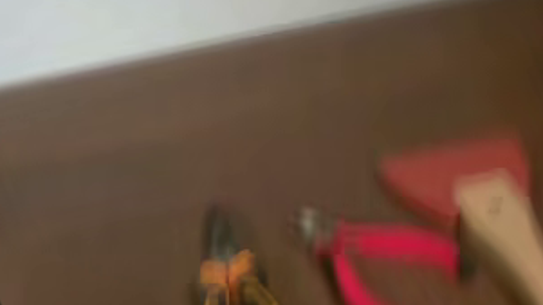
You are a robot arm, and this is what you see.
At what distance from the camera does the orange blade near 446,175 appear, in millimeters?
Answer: About 380 millimeters
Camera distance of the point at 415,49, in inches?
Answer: About 21 inches
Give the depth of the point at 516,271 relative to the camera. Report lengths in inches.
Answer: About 12 inches
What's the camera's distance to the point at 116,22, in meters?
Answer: About 0.60 meters
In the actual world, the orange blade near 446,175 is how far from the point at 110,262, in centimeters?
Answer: About 22 centimeters
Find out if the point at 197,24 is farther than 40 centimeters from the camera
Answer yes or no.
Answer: Yes
